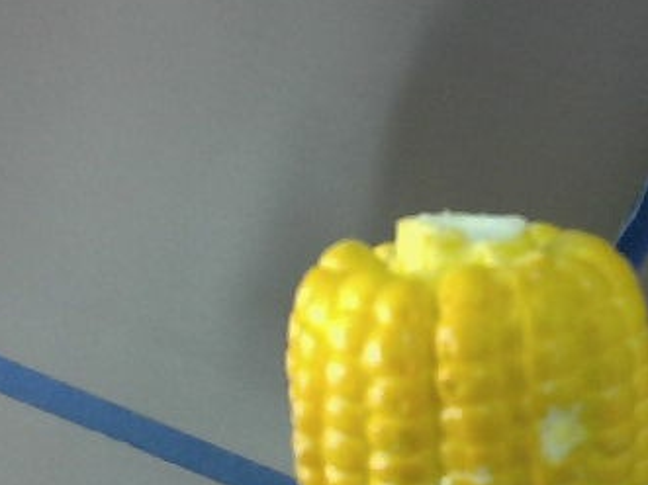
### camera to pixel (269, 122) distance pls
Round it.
It's roughly 24 centimetres from the lens.

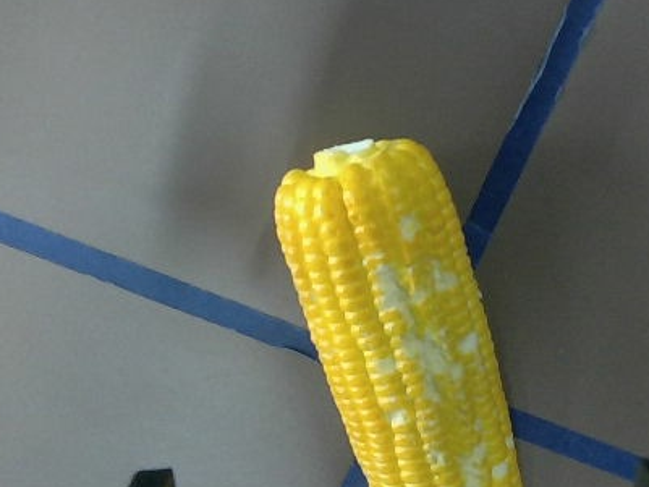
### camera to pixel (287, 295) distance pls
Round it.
It's roughly 25 centimetres from the lens.

